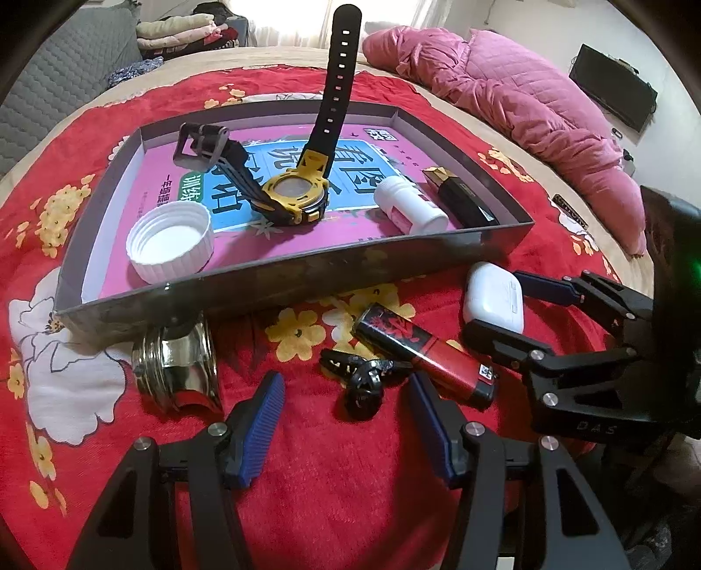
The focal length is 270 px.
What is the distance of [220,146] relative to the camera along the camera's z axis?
0.210 feet

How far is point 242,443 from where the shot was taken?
0.070 metres

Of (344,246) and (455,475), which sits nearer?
(455,475)

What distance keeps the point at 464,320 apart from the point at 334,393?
0.089 m

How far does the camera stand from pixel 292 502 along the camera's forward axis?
0.080 meters

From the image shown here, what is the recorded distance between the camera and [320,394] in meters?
0.111

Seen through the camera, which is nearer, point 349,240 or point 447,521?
point 447,521

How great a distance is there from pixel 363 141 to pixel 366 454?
270 mm

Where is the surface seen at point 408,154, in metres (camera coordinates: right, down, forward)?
(0.062, -0.156, 0.239)

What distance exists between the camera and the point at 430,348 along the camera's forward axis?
4.89 inches

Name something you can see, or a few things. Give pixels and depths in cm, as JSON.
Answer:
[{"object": "red-and-black lighter", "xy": [430, 360], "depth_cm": 12.0}, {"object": "shiny metal fitting", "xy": [175, 373], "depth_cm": 7.5}, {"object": "shallow grey box", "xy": [307, 281], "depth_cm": 11.8}, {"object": "small black clip", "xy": [364, 377], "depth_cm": 10.7}, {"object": "yellow-and-black watch", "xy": [298, 197], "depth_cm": 13.9}, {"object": "white screw cap", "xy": [171, 241], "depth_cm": 11.8}]

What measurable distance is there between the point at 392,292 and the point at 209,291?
0.313 feet

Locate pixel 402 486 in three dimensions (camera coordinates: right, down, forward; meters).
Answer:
(0.022, 0.073, 0.090)

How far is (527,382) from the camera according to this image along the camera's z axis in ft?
0.346

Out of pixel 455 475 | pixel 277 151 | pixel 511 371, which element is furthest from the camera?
pixel 277 151

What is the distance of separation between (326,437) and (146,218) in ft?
0.484

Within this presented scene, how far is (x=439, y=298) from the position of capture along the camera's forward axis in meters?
0.155

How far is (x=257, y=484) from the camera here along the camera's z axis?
0.082m
